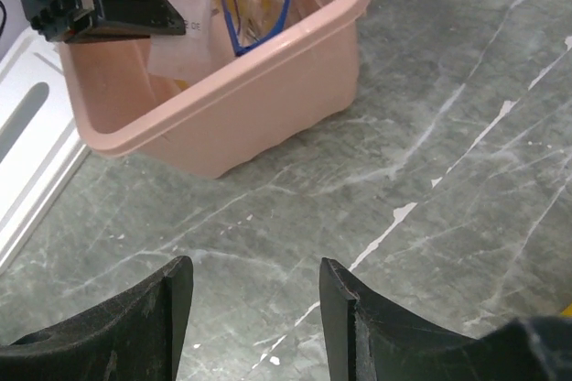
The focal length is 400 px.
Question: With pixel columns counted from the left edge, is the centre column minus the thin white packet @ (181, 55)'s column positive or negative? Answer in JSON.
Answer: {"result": "positive"}

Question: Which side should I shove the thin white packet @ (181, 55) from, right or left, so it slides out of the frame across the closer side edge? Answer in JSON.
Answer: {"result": "right"}

